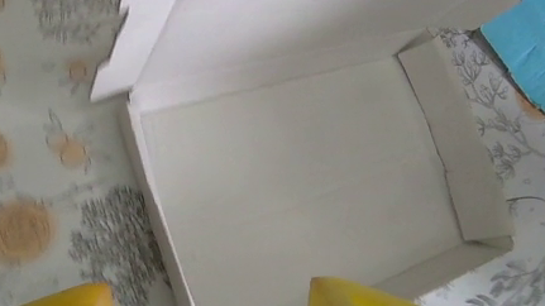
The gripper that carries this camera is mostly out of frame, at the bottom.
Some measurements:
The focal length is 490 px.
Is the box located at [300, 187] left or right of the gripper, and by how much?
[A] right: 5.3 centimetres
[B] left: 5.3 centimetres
[A] right: 5.3 centimetres
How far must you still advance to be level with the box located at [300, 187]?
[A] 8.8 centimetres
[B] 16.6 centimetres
[B] 16.6 centimetres
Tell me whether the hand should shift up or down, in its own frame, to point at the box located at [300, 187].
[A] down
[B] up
[A] down
